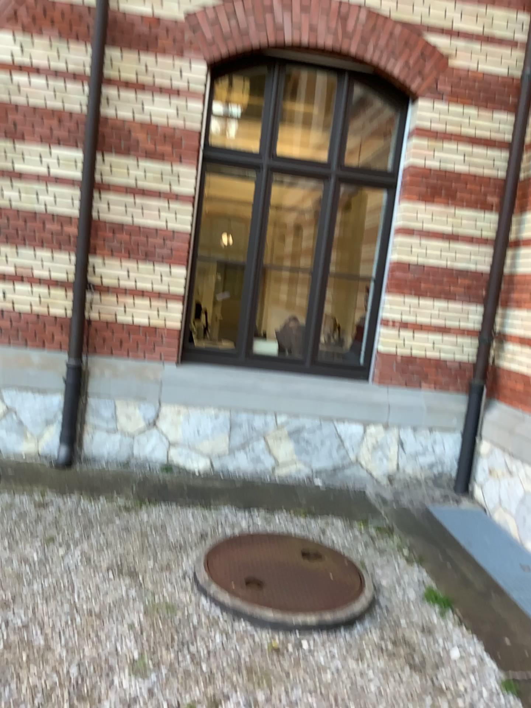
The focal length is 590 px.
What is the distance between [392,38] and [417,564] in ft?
13.0

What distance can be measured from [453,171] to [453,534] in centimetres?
286

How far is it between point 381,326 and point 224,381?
1398mm

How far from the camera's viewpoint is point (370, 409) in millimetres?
4871

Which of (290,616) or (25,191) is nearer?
(290,616)

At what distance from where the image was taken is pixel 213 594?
2.90m

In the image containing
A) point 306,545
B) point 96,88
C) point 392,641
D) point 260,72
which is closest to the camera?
point 392,641

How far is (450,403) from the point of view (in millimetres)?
4938

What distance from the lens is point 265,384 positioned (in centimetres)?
478

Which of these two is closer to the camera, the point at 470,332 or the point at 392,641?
the point at 392,641

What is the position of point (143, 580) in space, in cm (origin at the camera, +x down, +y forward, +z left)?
(120, 300, 62)

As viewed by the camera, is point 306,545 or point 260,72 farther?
point 260,72

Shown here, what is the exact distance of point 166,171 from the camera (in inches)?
180

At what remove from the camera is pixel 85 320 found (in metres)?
4.61

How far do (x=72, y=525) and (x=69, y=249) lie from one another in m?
2.13

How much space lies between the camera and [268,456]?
4820mm

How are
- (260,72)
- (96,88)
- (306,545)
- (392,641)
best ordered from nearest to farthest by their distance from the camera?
(392,641) → (306,545) → (96,88) → (260,72)

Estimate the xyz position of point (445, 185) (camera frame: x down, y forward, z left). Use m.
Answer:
(-1.33, 4.83, -1.49)

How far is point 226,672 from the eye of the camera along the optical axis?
240 centimetres

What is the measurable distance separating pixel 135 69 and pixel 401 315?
112 inches

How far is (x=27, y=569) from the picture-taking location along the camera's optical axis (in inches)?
118

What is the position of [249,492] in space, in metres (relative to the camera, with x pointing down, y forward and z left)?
(1.12, 4.47, 0.12)

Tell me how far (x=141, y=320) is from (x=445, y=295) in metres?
2.52
